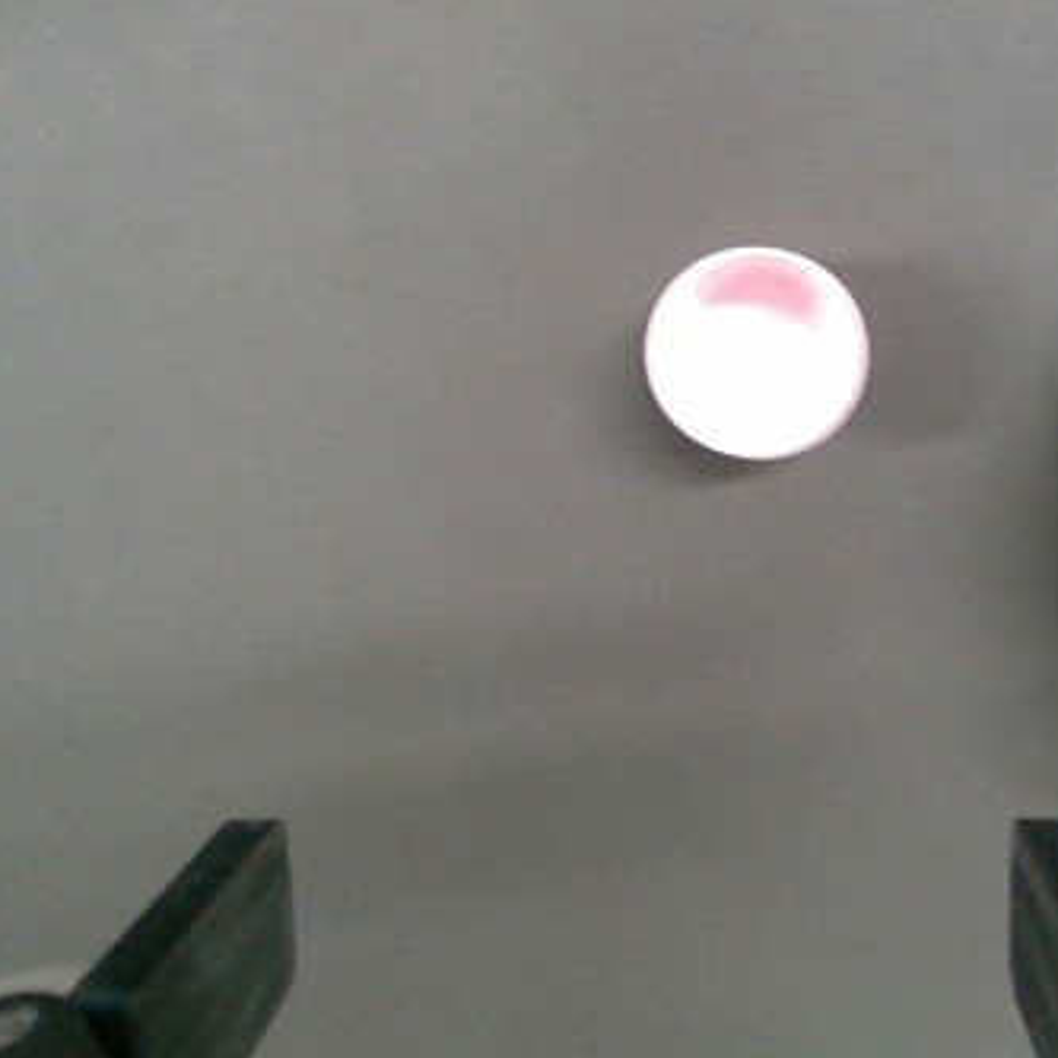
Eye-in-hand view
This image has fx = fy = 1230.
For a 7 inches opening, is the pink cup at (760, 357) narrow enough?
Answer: yes
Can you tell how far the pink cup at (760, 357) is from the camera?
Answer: It's 51.3 centimetres away.
